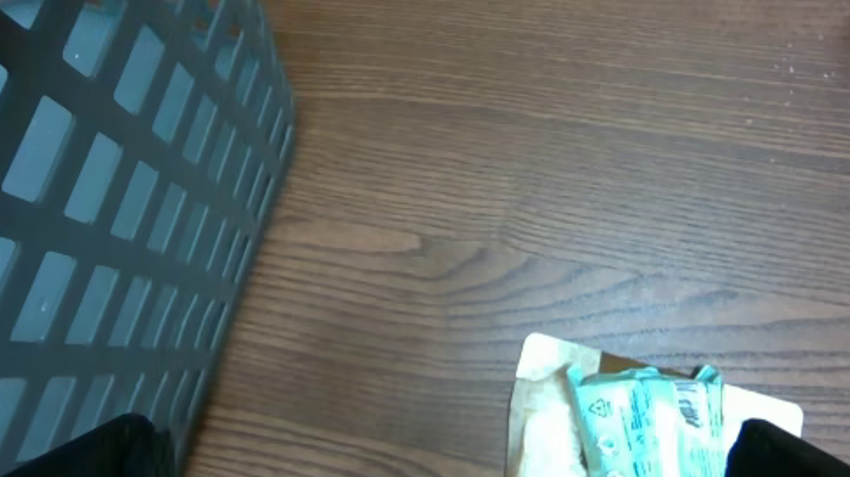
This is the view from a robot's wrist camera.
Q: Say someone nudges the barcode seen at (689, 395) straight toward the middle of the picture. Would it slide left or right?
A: left
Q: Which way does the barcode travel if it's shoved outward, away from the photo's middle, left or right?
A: right
